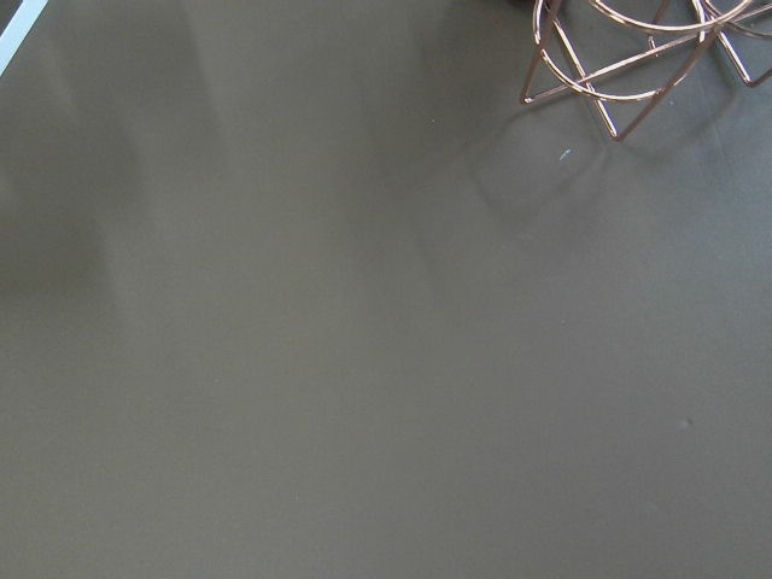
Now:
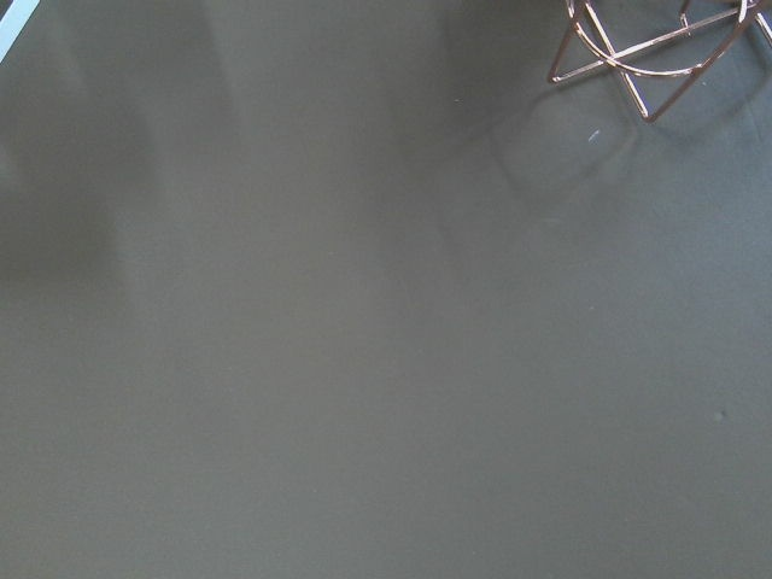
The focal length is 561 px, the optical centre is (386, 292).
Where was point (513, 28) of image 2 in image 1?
[487, 50]
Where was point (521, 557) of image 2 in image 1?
[495, 561]
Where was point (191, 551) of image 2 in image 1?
[178, 557]
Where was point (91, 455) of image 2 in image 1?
[82, 465]
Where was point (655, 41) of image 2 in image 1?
[624, 63]
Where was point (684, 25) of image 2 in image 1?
[652, 47]
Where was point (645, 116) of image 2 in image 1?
[614, 135]
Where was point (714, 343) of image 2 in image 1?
[680, 353]
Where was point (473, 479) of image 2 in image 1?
[449, 486]
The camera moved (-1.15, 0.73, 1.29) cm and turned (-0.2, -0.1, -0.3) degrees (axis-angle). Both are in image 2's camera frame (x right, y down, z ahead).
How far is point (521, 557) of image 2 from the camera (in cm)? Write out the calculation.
In image 1: (495, 561)
Lens distortion: small
Corrected for the turn = (495, 561) rotated by (0.2, 0.1, 0.3) degrees = (494, 559)
Shift in x = 494 - 521 = -27 px
Pixels from centre = 494 - 386 = 108 px
Depth = (focal length * move right - pixels from centre * move ahead) / shift = (561 * (-1.15) - 108 * 1.29) / (-27) = (-645.15 - 139.32) / (-27) = -784.47 / (-27) = 29.1 cm
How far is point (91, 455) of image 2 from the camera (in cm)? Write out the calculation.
In image 1: (82, 465)
Lens distortion: small
Corrected for the turn = (82, 465) rotated by (0.2, 0.1, 0.3) degrees = (83, 461)
Shift in x = 83 - 91 = -8 px, too small to triangulate
Depth by eye: about 32.0 cm
